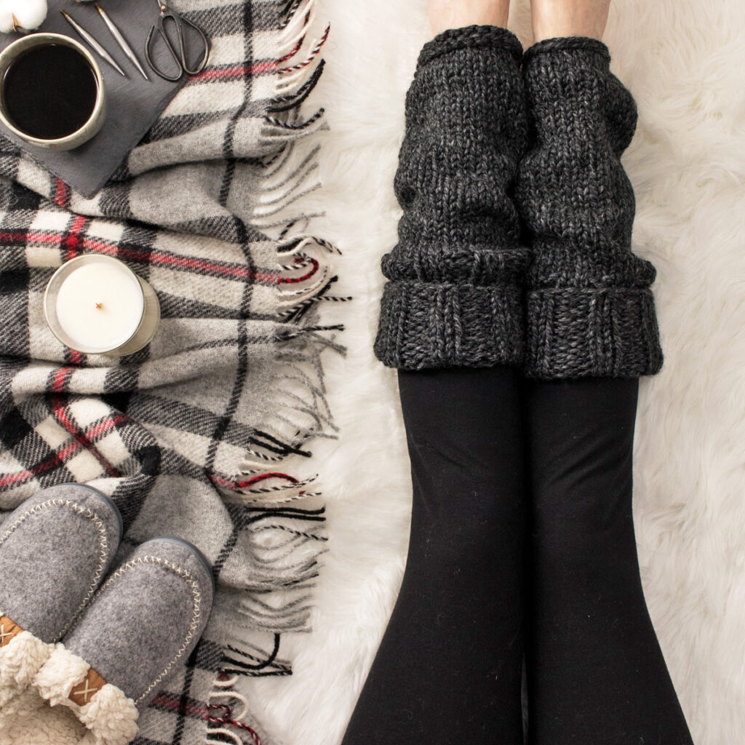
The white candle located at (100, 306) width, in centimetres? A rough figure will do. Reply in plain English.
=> The real-world width of the white candle located at (100, 306) is close to 8 centimetres.
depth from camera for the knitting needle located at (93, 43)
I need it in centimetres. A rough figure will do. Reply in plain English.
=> The camera depth at the knitting needle located at (93, 43) is 87 centimetres.
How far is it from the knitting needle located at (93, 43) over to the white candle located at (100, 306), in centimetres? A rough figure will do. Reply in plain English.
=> In the real scene, the knitting needle located at (93, 43) and the white candle located at (100, 306) are separated by 23 centimetres, point to point.
